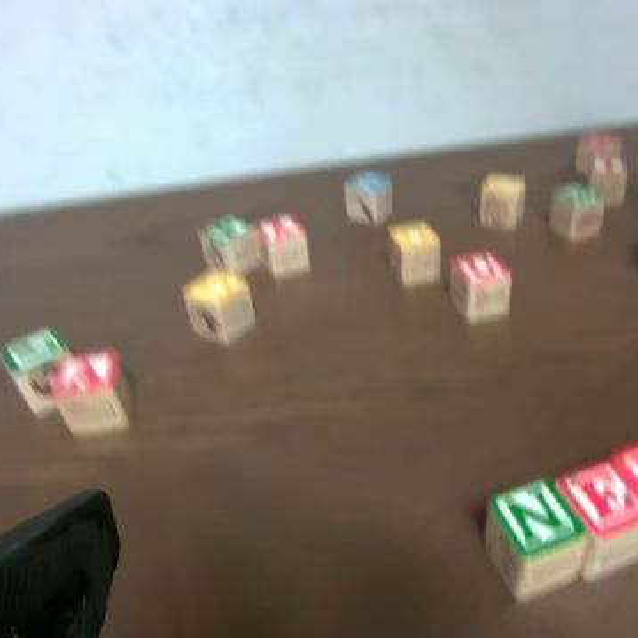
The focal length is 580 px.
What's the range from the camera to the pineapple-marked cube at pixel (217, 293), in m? I'd say 0.357 metres.
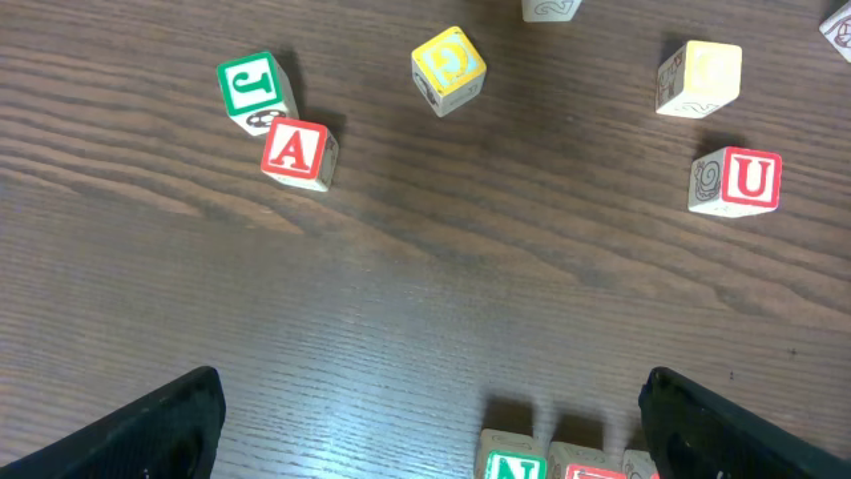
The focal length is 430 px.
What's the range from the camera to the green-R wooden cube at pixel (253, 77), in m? I'd say 0.226 metres.
